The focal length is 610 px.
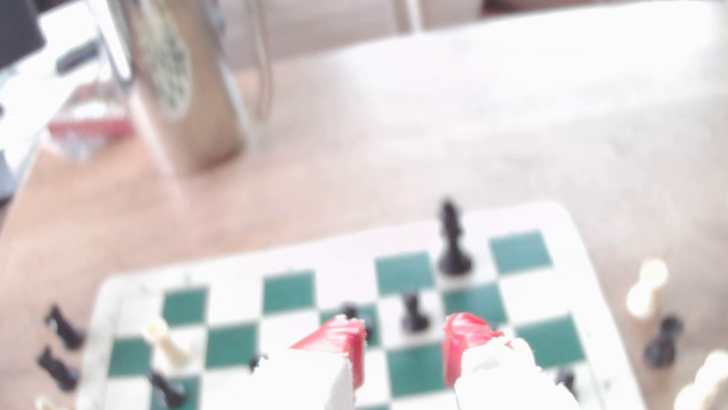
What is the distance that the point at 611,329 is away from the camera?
312 millimetres

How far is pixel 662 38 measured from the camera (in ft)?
1.651

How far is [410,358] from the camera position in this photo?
328 millimetres

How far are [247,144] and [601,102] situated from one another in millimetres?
287

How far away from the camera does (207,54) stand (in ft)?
1.390

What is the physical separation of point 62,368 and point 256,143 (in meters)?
0.240

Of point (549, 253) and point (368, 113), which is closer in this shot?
point (549, 253)

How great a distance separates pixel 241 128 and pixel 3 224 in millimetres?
259

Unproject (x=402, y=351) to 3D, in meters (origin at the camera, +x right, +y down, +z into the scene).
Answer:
(0.021, 0.081, 0.332)

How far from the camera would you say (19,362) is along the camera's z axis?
1.201 feet

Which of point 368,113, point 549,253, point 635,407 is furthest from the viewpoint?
point 368,113

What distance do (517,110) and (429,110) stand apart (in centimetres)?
6.9

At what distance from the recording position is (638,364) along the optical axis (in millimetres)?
294

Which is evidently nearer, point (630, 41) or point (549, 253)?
point (549, 253)

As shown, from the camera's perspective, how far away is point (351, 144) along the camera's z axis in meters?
0.461

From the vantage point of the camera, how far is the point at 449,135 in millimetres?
448

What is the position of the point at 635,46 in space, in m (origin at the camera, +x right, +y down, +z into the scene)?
(0.250, -0.149, 0.499)

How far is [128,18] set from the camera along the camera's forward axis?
371 millimetres

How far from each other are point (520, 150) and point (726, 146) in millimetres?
168

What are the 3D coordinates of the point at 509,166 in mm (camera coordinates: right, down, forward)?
(101, -27, 416)

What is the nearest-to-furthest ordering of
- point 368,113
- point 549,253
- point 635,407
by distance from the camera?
point 635,407 → point 549,253 → point 368,113

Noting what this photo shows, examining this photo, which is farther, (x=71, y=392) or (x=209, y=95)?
(x=209, y=95)

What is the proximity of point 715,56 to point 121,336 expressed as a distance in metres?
0.554
